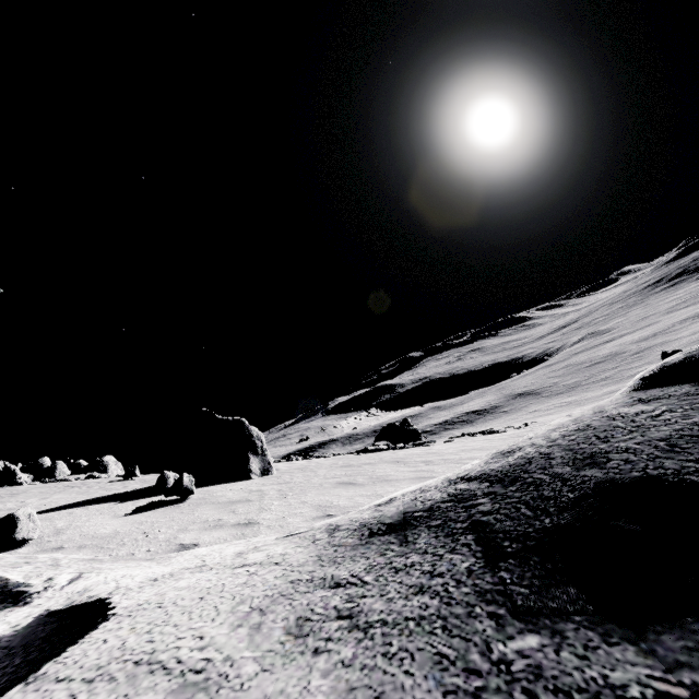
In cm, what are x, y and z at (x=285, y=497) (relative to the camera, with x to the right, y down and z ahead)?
(-141, 327, 772)

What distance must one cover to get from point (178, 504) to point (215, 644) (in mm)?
7782

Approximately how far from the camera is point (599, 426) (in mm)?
2879

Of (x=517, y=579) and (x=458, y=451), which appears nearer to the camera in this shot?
(x=517, y=579)

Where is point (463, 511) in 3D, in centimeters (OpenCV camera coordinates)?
(82, 116, 250)

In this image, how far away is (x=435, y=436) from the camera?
58188 millimetres

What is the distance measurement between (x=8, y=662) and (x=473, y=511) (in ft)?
9.07

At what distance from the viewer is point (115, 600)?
2170 millimetres

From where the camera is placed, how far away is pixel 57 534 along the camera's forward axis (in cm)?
642

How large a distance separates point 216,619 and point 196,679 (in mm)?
383

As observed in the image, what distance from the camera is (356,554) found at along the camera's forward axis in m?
2.40

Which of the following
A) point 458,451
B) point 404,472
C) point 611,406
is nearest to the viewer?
point 611,406

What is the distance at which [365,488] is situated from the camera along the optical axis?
303 inches

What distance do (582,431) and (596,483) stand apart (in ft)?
2.51

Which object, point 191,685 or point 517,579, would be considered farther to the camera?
point 517,579

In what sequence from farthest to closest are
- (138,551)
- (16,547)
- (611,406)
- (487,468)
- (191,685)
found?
(16,547), (138,551), (611,406), (487,468), (191,685)

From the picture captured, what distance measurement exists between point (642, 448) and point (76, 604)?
3.87 m

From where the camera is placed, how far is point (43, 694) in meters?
1.43

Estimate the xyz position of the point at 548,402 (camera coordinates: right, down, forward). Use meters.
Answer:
(28.84, 7.66, 50.56)

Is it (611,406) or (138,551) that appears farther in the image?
(138,551)

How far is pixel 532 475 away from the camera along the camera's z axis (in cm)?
257

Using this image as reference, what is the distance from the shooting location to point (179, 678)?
1502 mm

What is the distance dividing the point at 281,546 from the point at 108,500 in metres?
9.40
